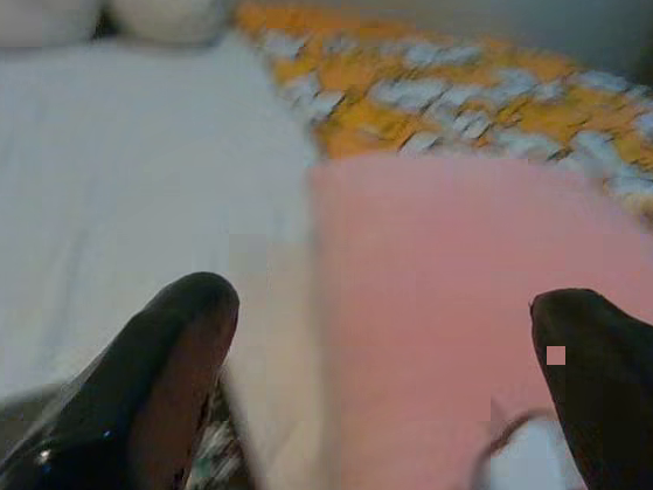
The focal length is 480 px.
Prompt: What distance separates the spot at (562, 74) from the camera? Answer in inches.
Response: 38.9

Prompt: Estimate the camera's range to the spot at (139, 402). Answer in inches.
Response: 2.4

Prompt: depth of the spot at (486, 469)
Answer in inches.
Response: 6.8

Prompt: How far off is the spot at (146, 29) from whoever took this picture? Answer in inches.
Response: 34.5

Prompt: I want to know how far the spot at (572, 439) is from the camera. Answer in inches.
Response: 3.4

Prompt: Give me the direct distance from the spot at (146, 29) to the spot at (172, 179). Answer in inches.
Response: 19.2

Prompt: how far apart the spot at (572, 439) and the spot at (562, 74)
Answer in inches.
Response: 42.7

Prompt: Of the spot at (172, 179) and the spot at (389, 48), which sits deeper in the scene?
Response: spot at (389, 48)

